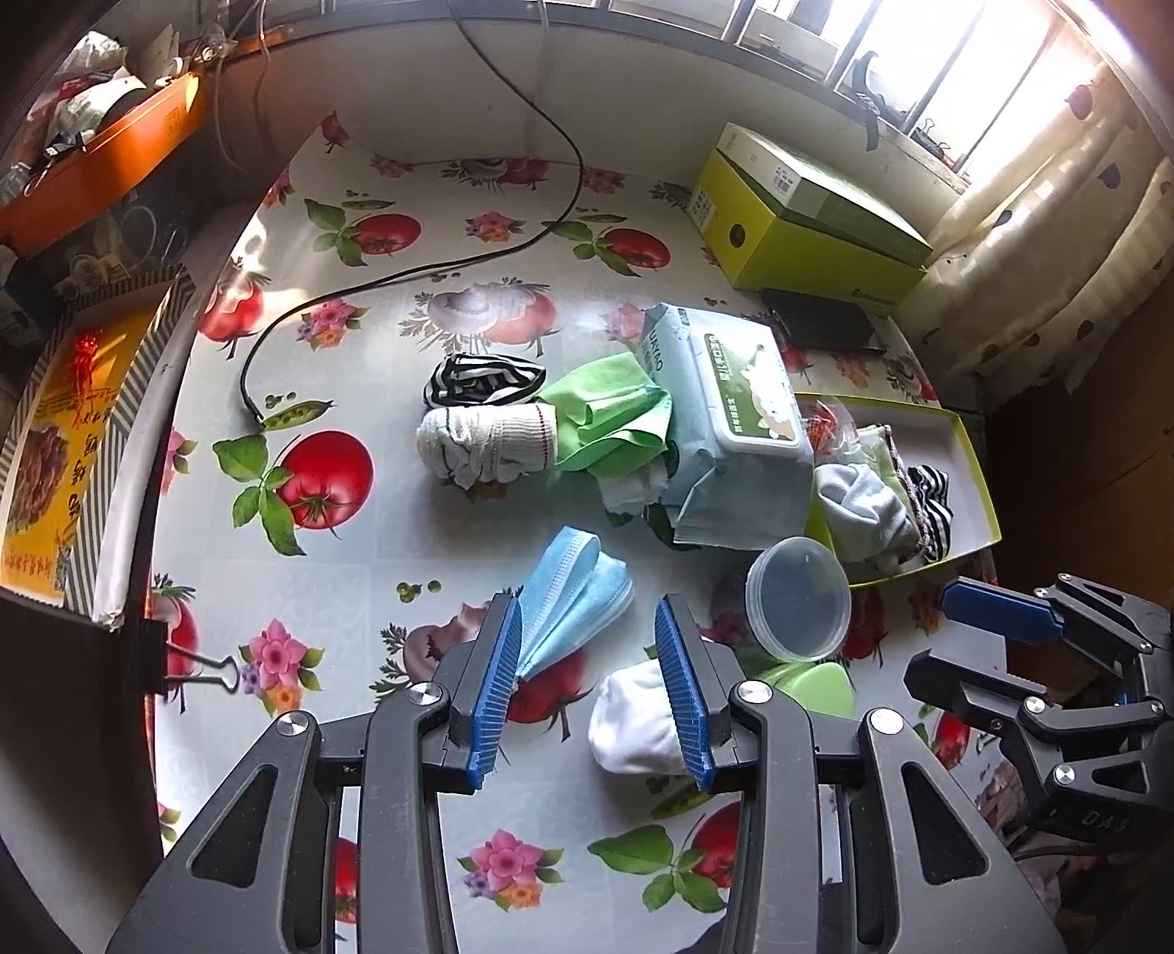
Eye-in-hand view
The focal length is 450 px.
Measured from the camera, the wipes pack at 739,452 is 24.3 cm away.
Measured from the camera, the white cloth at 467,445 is 23.5 cm away.
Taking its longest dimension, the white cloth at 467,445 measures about 7.7 cm.
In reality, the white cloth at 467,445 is 4.3 cm wide.
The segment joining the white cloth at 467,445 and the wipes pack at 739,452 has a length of 15.0 cm.
